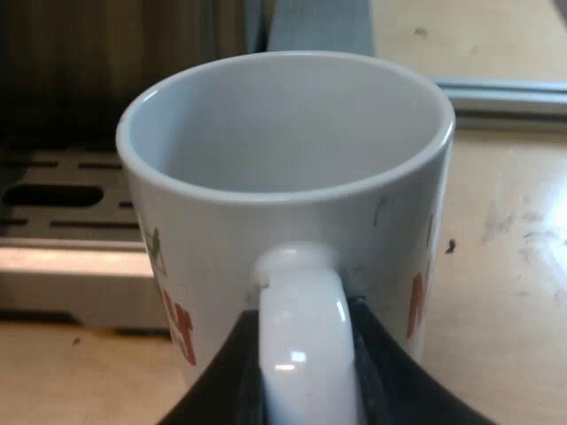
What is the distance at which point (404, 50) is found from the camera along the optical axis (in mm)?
549

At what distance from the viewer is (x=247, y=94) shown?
16.1 cm

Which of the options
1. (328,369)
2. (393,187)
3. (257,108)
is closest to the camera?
(328,369)

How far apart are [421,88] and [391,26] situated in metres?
0.478

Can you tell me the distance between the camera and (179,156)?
0.156m

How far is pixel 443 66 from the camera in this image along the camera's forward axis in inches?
20.69

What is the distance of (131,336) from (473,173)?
0.274 meters

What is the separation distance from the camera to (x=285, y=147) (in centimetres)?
17.2

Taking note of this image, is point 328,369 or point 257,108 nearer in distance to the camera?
point 328,369

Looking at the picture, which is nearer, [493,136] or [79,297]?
[79,297]

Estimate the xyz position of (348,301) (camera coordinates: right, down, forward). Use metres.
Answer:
(0.011, 0.015, 0.105)

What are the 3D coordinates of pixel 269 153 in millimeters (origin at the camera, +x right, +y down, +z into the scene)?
(-7, -22, 173)

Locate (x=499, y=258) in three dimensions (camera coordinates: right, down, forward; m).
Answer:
(0.137, 0.024, 0.359)

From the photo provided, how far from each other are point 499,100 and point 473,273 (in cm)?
15.7

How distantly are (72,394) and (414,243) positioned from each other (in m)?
0.234

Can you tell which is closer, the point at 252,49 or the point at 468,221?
the point at 252,49

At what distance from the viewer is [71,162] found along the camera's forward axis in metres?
0.333

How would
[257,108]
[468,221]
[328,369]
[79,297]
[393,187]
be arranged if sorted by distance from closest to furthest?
[328,369], [393,187], [257,108], [79,297], [468,221]

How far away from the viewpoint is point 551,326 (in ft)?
1.056

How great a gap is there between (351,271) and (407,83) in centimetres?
6.0

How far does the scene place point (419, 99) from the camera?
0.145 metres

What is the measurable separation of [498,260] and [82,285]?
254 millimetres

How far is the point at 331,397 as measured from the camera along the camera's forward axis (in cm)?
8.4
